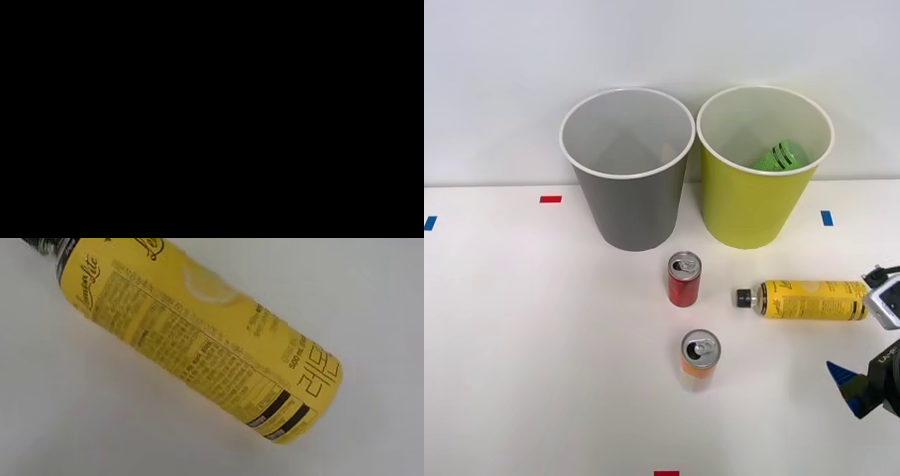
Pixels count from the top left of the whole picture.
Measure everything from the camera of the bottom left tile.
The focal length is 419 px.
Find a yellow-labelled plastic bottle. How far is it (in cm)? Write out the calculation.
Location: (193, 323)
Edges: (140, 353), (200, 265)
Apparent span = sqrt((200 - 140)**2 + (353 - 265)**2) = 107 px
Actual span ~ 5.9 cm
Distance from the camera = focal length * actual span / apparent span = 419 * 5.9 / 107 = 23.1 cm
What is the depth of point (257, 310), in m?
0.231
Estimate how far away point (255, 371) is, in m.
0.224
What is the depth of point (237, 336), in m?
0.222
